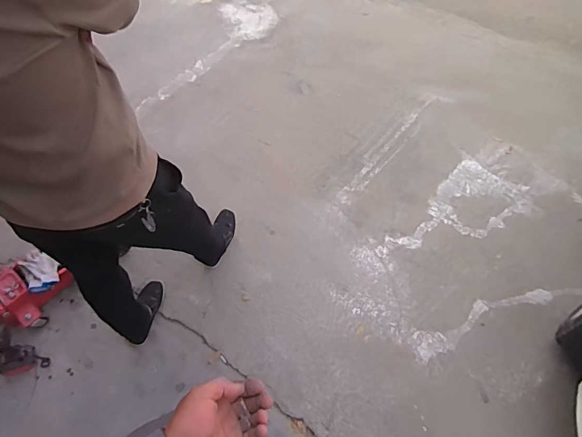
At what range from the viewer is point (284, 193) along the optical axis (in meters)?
1.966

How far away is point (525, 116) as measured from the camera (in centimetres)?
227.1

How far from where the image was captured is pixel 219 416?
0.481m

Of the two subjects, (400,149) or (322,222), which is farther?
(400,149)

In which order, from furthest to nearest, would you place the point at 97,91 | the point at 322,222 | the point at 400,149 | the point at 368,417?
1. the point at 400,149
2. the point at 322,222
3. the point at 368,417
4. the point at 97,91

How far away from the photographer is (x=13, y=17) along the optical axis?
528 millimetres

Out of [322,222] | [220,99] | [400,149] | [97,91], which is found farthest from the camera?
[220,99]

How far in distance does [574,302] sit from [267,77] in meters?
1.891

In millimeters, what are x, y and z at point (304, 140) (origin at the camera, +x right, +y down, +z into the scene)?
(70, -418, 2209)

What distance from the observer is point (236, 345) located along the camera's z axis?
5.241 ft

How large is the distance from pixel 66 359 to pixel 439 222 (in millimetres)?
1667

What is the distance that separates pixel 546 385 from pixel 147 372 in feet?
4.755

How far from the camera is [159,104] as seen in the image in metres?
2.443

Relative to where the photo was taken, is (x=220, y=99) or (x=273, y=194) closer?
(x=273, y=194)

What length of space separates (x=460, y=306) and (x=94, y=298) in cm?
137.8

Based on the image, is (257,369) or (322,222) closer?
(257,369)

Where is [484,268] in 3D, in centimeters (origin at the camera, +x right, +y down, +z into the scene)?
(80.8, 20.8, 180.3)

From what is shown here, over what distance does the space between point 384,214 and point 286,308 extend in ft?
2.125

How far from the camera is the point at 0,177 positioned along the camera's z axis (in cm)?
76.4

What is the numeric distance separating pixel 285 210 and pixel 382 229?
443 millimetres

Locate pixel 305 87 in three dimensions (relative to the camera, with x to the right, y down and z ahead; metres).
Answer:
(0.084, -0.777, 2.458)

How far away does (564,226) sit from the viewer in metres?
1.901

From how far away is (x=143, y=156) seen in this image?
2.856ft
